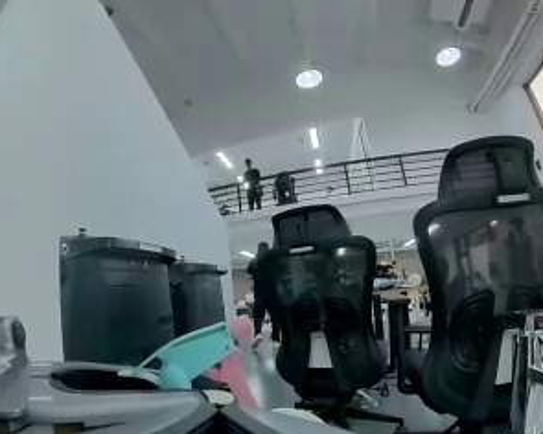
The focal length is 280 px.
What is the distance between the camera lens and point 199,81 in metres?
5.604

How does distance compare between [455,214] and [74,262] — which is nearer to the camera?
[455,214]

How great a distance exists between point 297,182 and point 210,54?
3255 mm

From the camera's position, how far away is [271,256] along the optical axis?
1172 millimetres

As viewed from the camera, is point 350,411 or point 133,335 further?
point 350,411

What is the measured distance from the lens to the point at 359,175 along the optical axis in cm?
624.9

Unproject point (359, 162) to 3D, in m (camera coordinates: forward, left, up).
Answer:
(6.124, -1.912, 1.199)

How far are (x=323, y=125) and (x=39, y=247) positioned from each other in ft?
21.924

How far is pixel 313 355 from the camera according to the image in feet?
3.492

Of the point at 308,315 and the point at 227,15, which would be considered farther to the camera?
the point at 227,15

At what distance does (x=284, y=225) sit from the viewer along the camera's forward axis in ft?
3.821

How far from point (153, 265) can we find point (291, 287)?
2.010 ft

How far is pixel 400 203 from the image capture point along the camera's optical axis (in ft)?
17.045

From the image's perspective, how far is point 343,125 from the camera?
6576 mm

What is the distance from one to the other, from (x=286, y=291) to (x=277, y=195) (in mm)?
5219

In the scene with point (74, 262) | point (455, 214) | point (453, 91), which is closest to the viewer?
point (455, 214)

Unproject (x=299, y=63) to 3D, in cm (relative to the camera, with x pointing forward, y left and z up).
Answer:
(529.3, -57.9, 297.5)

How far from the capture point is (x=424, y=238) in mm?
746

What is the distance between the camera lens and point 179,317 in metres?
1.454

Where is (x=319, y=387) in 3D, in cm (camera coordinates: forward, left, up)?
(104.2, -22.4, -70.8)

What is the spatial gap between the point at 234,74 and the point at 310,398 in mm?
5817

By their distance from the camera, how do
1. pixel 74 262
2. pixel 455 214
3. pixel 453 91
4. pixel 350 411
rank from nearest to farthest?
pixel 455 214
pixel 74 262
pixel 350 411
pixel 453 91

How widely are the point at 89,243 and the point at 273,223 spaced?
74.7 cm
